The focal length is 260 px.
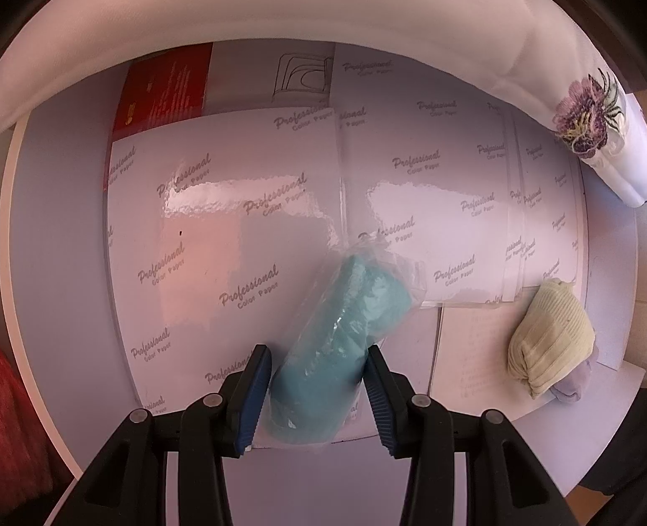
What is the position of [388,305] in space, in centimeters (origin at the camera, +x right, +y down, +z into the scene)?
(3.0, 2.0, 11.8)

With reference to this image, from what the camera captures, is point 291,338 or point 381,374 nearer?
point 381,374

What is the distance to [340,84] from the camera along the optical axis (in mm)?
122

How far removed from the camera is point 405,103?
0.422 ft

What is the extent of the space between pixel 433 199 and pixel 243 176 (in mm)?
103

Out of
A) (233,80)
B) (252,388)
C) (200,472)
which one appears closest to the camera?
(200,472)

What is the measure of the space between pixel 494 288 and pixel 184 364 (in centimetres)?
19.9

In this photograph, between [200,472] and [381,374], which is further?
[381,374]

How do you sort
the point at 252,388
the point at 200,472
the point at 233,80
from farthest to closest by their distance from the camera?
the point at 233,80 > the point at 252,388 > the point at 200,472

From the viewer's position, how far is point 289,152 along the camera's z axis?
12.3cm

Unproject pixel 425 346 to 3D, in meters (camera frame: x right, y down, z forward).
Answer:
(0.062, 0.050, 0.143)

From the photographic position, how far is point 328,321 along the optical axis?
0.108 meters

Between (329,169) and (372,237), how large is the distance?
41 millimetres

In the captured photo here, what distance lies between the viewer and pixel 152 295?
0.385 ft

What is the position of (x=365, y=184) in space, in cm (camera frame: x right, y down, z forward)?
(2.2, -4.1, 12.9)

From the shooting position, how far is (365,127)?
12.7 centimetres

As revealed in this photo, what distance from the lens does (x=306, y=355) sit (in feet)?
0.345

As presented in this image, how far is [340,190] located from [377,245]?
3.4cm

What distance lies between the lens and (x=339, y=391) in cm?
10.6

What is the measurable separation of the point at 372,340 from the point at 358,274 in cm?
3.1

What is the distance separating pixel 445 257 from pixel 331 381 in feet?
0.308

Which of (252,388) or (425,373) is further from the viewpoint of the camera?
(425,373)

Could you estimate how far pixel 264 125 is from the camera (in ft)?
0.391
